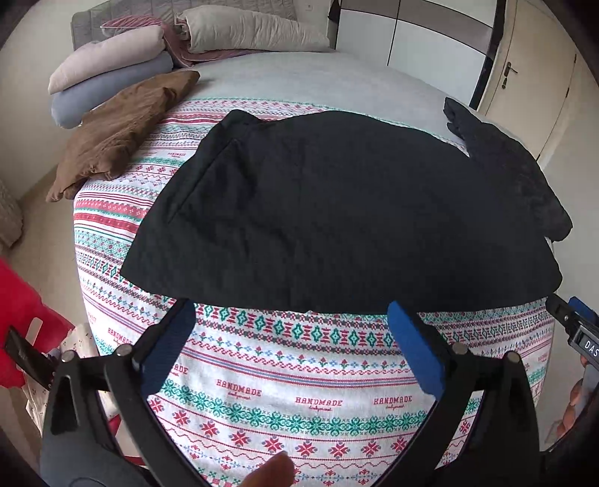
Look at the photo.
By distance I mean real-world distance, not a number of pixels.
Q1. Please estimate how far the point at 321,51 lies from the point at 111,214.
A1. 156.1 cm

Q2. Compared with the point at 321,51, is the point at 323,197 farther from the camera?
A2. no

Q3. At what distance from the camera does the point at 111,214 appear?
A3. 27.8 cm

